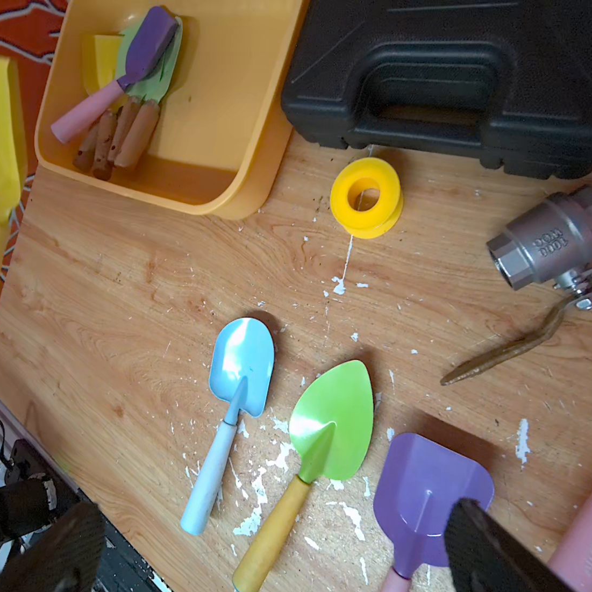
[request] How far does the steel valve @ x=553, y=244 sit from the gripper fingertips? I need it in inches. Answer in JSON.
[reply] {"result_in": 9}
